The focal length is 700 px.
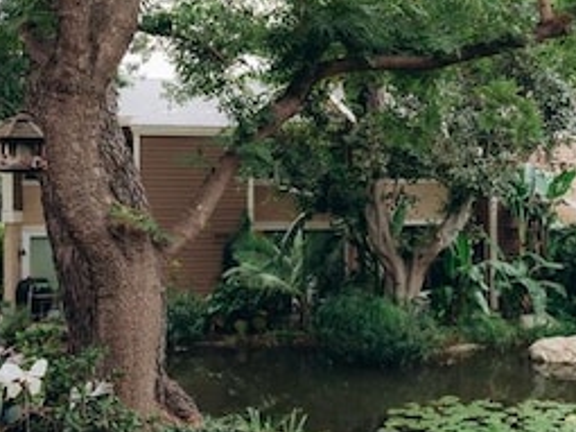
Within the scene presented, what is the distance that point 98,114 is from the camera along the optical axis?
15.0 ft

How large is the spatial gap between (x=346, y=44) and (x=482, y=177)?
22.8 ft

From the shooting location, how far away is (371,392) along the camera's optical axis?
10.2 m

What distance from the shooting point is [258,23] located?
6.30 metres

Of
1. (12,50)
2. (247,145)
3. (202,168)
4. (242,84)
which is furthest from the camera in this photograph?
(202,168)

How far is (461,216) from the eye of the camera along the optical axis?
12.4 m

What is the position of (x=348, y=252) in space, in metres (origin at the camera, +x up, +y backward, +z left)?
(-0.71, -13.86, -1.26)

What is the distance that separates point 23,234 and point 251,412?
9.01 m

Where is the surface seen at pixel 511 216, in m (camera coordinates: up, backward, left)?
(-0.01, -14.89, -4.94)

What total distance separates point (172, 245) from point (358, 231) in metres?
8.23

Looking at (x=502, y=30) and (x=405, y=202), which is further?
(x=405, y=202)

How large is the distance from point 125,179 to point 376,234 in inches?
255

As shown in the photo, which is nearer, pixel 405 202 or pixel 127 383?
pixel 127 383

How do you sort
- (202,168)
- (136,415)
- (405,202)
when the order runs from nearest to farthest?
(136,415), (405,202), (202,168)

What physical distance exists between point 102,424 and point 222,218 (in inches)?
443

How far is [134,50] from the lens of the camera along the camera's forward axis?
35.6 ft

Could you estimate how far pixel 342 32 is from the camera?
211 inches

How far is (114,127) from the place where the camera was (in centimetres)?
713

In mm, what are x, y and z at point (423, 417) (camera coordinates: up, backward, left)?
(-2536, -8765, -1734)

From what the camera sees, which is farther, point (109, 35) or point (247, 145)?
point (247, 145)

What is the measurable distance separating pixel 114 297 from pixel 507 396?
667 centimetres

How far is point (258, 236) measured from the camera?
14.1 m

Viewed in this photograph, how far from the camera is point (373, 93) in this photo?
11132 mm
